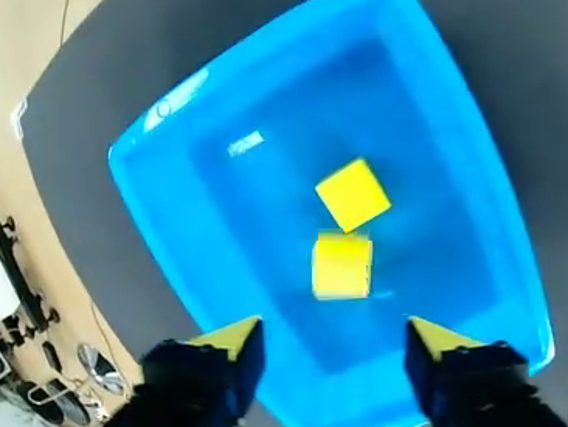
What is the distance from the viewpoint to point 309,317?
23.1cm

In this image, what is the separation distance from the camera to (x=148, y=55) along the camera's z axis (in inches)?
8.37

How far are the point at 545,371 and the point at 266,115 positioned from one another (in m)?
0.32

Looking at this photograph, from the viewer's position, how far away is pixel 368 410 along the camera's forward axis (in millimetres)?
184

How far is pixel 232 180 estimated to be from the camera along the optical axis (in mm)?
219

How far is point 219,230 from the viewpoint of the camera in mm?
221

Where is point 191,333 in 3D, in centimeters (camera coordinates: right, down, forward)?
(-8.4, 10.5, 26.8)

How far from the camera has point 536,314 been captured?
0.13 m

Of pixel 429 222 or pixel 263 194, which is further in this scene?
pixel 263 194

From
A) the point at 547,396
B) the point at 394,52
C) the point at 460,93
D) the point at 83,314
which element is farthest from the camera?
the point at 83,314

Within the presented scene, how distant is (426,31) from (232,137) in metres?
0.14

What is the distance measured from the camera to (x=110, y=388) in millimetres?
1431

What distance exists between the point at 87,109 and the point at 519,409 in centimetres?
32.3

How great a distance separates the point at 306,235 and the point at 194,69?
0.14 meters

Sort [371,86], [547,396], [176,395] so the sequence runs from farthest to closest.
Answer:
[547,396] → [371,86] → [176,395]

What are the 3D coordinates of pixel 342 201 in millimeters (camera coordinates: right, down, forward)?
(34, -7, 191)

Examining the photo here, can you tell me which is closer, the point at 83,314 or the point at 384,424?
the point at 384,424

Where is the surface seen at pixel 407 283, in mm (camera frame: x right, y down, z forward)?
(83, 49, 209)

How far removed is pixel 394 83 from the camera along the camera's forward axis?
179 millimetres

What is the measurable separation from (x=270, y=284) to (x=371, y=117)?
13.3cm

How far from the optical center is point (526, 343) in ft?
0.48

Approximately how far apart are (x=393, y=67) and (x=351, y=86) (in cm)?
2.9

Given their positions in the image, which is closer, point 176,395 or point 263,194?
point 176,395
